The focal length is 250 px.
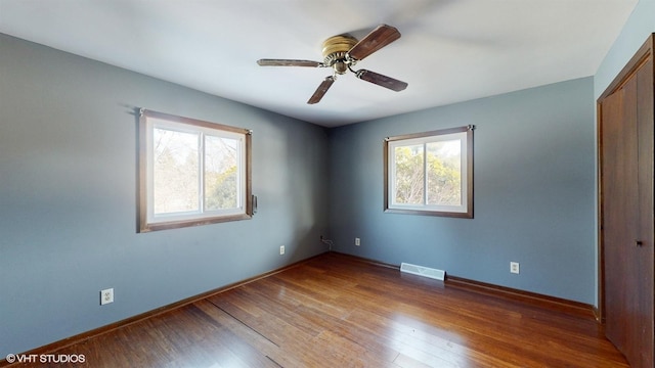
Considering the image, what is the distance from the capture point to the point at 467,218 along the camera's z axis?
315 centimetres

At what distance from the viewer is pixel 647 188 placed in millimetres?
1450

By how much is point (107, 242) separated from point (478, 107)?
13.6ft

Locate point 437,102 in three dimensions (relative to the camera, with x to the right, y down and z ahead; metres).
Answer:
(1.41, -1.05, 3.22)

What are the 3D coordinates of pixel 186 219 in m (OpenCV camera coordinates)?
(-1.53, 0.38, 2.72)

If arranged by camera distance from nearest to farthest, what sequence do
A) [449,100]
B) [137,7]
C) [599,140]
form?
[137,7]
[599,140]
[449,100]

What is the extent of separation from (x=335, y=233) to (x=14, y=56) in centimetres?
403

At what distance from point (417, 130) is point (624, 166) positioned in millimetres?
2081

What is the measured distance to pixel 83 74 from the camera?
207cm

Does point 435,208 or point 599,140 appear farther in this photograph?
point 435,208

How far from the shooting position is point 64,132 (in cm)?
198

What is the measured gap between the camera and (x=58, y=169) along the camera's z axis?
1.95m

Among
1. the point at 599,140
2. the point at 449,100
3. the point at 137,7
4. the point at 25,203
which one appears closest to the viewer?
the point at 137,7

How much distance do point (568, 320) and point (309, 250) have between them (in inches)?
125

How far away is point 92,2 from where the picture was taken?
4.74ft

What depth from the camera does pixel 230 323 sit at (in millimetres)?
2275

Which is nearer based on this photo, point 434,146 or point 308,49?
point 308,49

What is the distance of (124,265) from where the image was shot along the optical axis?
7.44 feet

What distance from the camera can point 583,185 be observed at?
2.49 metres

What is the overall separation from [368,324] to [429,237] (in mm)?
1656

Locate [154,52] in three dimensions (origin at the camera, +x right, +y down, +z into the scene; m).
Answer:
(-1.39, -1.05, 2.00)

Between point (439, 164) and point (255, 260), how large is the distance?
9.26 ft

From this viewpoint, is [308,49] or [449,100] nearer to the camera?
[308,49]
